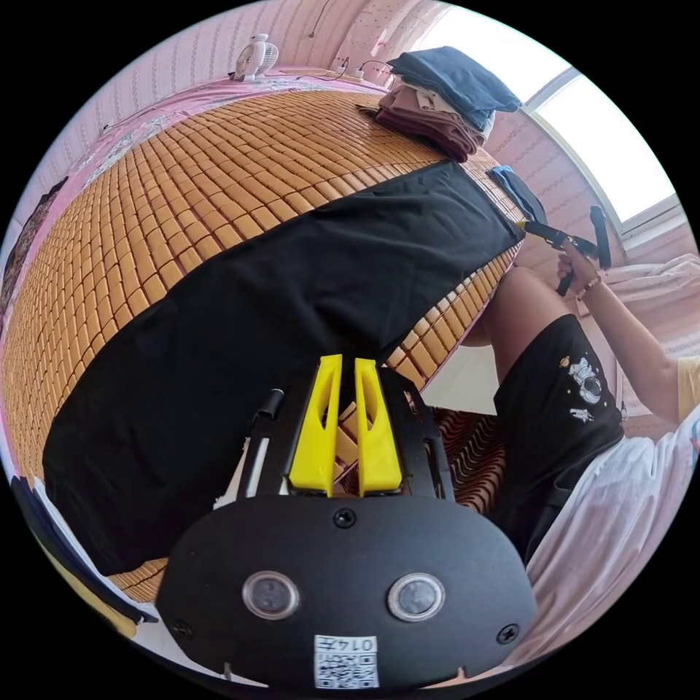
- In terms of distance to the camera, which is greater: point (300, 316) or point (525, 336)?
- Point (525, 336).
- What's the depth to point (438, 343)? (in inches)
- Approx. 9.4 in.
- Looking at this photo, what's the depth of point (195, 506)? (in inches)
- Approx. 4.9 in.
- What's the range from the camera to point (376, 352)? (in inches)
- Approx. 8.1 in.
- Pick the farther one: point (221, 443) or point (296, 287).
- Point (296, 287).
